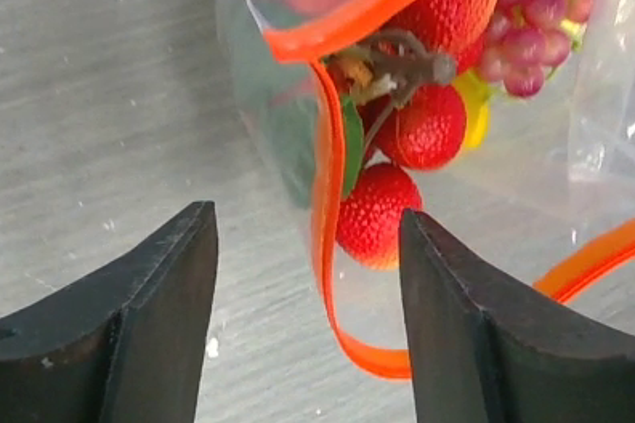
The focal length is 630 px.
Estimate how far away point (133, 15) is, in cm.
31.5
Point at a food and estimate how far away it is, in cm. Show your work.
Location: (384, 193)
Endpoints: (357, 260), (398, 168)
Apparent size = √((398 − 357)² + (260 − 168)²) = 101 px
Physical size ≈ 3.7 cm
Depth = focal length × physical size / apparent size = 630 × 3.7 / 101 = 23.1 cm
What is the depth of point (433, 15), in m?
0.200
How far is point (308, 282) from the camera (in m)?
0.349
